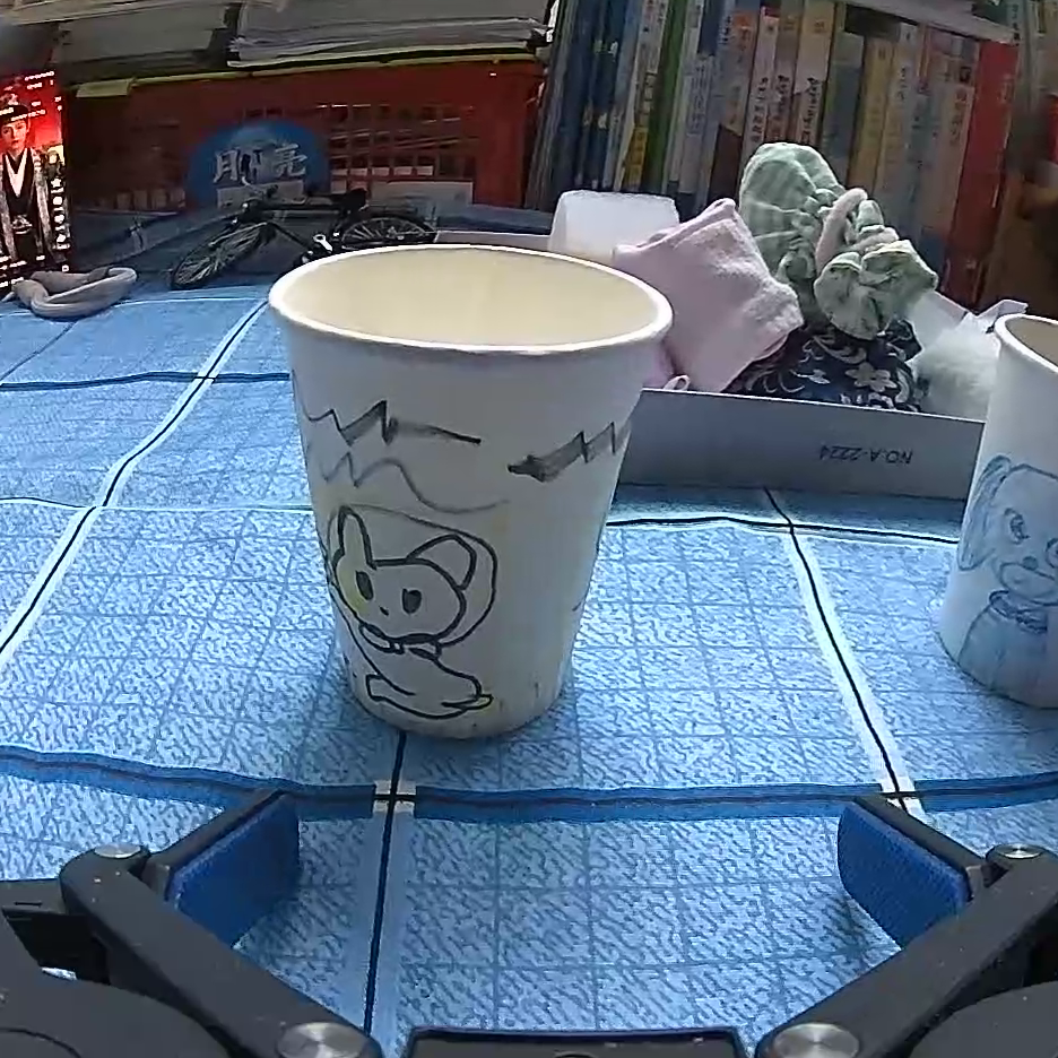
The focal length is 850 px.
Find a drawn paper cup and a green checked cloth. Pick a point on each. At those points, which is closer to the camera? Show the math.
Drawn paper cup: pixel (454, 484), depth: about 13.8 cm
Green checked cloth: pixel (826, 224), depth: about 29.6 cm
Comparison: 13.8 < 29.6
Answer: drawn paper cup
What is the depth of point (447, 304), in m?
0.181
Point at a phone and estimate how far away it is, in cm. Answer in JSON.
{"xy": [14, 184], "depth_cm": 41.7}
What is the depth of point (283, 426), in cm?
28.2
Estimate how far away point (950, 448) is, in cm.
28.0
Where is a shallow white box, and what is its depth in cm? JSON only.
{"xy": [792, 444], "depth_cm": 27.2}
